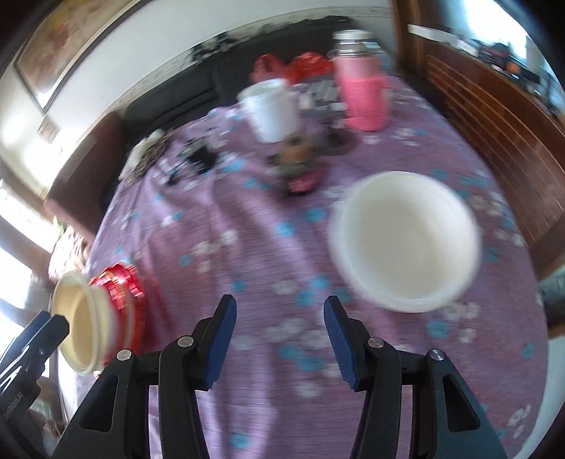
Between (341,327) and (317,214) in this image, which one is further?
(317,214)

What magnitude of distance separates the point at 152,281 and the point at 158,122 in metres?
1.422

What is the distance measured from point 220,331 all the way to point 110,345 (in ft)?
0.759

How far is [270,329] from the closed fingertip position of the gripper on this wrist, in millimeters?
116

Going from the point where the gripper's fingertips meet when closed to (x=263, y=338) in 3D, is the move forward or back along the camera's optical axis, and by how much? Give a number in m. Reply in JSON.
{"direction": "forward", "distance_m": 0.096}

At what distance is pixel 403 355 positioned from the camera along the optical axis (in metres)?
0.067

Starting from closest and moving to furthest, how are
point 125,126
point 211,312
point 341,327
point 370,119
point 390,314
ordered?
point 341,327
point 390,314
point 211,312
point 370,119
point 125,126

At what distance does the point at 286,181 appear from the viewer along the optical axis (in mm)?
275

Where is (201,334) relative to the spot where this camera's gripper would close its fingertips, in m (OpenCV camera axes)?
(-0.033, 0.001, -0.049)

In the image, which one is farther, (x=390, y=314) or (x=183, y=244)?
(x=183, y=244)

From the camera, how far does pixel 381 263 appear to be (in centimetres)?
21.9

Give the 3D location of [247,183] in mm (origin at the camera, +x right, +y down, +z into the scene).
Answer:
(-52, -97, 339)

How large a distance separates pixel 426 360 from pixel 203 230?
0.324 metres

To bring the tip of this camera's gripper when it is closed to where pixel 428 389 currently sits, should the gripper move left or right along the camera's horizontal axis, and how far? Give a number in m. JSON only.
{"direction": "right", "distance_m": 0.051}

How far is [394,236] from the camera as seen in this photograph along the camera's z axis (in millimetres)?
226

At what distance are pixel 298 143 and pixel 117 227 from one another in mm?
477

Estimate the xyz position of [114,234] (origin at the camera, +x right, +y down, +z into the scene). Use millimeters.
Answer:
(-398, -21, 416)

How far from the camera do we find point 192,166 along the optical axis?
0.393 metres

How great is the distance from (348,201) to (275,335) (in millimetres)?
164

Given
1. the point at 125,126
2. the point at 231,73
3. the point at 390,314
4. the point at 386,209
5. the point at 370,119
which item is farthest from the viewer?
the point at 125,126

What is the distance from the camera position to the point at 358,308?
209mm

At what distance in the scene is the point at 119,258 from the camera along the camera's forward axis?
1.206 feet

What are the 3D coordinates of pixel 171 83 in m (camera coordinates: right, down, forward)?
(-0.728, -1.087, 1.036)

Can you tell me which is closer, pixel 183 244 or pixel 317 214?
pixel 317 214

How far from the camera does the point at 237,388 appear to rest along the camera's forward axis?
7.96 inches

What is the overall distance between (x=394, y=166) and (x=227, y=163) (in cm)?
29.7

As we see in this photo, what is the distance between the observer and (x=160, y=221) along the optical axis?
0.374m
